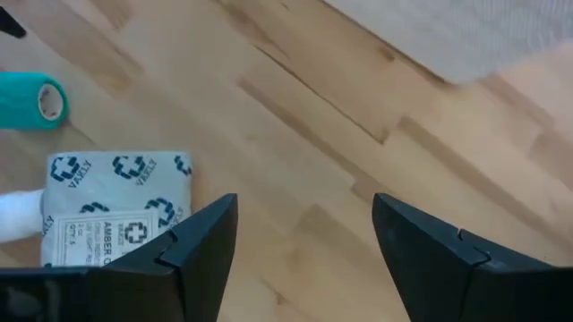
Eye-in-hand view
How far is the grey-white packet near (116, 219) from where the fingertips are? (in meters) roughly 0.194 m
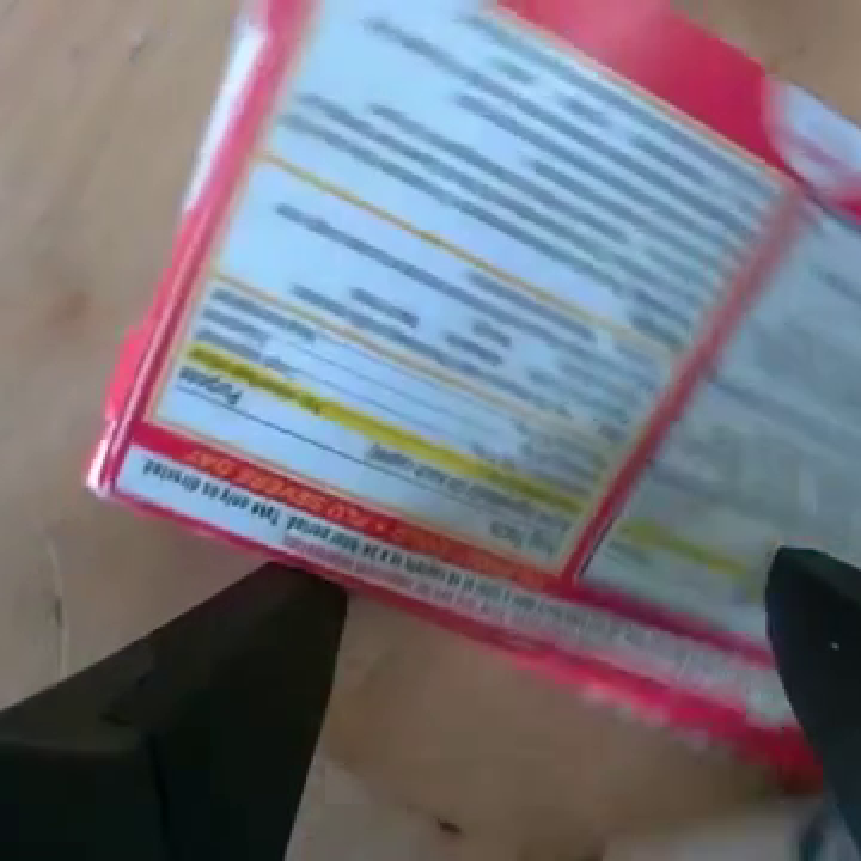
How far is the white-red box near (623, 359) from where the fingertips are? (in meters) roughly 0.034 m
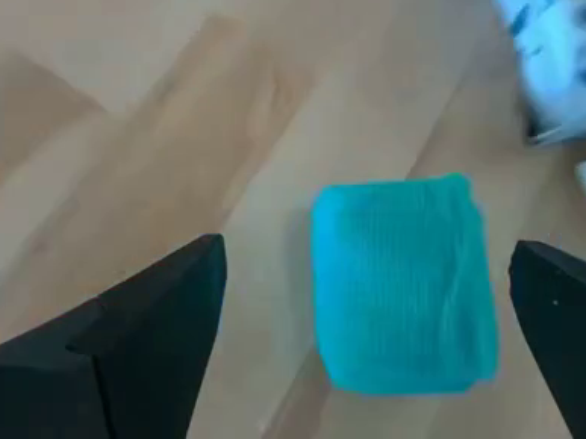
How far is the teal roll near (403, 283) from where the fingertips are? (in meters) roughly 0.017 m
